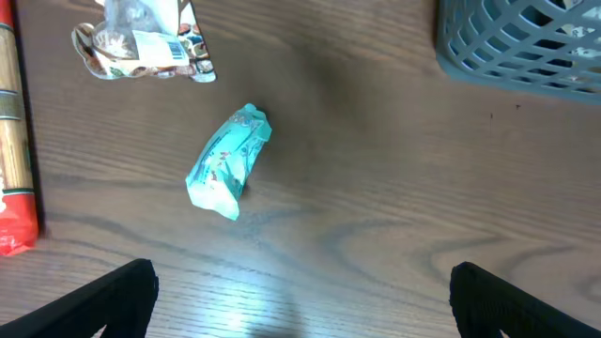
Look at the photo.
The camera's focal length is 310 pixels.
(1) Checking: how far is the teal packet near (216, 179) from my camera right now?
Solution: about 283 millimeters
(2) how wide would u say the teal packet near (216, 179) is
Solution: about 51 millimeters
